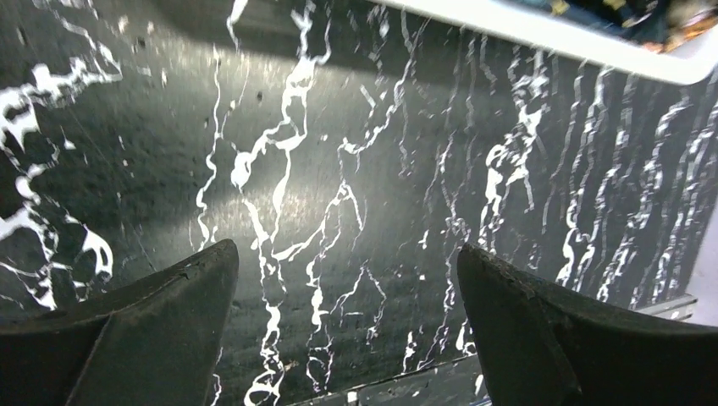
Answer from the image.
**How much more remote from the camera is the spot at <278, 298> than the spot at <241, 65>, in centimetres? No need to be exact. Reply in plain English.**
Estimated 5 cm.

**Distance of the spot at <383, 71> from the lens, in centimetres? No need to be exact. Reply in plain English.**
Roughly 25 cm.

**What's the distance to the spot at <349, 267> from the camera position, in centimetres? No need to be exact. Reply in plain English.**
Close to 28 cm.

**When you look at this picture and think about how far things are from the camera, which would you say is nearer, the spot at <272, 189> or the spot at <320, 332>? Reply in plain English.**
It looks like the spot at <272, 189> is nearer.

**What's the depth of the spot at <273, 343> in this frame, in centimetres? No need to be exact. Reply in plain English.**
It's roughly 26 cm from the lens.

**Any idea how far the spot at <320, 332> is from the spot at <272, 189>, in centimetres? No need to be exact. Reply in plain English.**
My estimate is 12 cm.

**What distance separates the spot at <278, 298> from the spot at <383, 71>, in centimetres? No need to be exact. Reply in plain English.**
About 17 cm apart.

